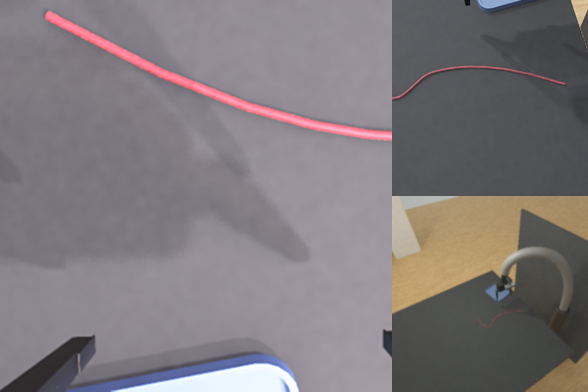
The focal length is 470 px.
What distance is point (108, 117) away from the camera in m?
0.23

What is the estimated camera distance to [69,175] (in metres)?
0.24

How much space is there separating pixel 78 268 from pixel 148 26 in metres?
0.12

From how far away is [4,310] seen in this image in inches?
9.67

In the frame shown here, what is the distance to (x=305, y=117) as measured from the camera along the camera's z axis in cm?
22.8

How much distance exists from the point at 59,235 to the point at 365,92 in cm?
16.8

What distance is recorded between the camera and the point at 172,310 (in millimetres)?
240

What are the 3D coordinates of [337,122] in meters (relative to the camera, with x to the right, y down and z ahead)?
(0.070, -0.037, 0.227)

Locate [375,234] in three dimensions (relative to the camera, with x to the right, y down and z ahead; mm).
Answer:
(91, 20, 230)

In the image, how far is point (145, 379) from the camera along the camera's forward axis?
0.24m

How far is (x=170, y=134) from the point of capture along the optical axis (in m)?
0.23

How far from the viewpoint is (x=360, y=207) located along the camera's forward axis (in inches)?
9.03

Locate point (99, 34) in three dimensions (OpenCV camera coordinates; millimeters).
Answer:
(-46, -79, 232)

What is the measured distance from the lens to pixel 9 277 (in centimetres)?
24.4
